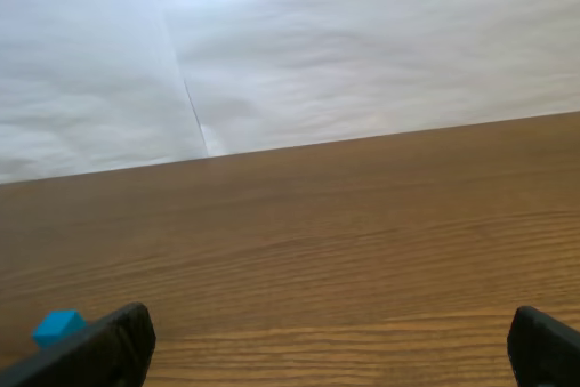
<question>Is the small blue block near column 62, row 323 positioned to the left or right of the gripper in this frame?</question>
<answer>left</answer>
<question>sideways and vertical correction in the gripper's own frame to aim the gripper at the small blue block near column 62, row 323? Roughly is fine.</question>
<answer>left 23cm and down 16cm</answer>
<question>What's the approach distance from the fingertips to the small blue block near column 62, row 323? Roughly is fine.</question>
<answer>16cm</answer>
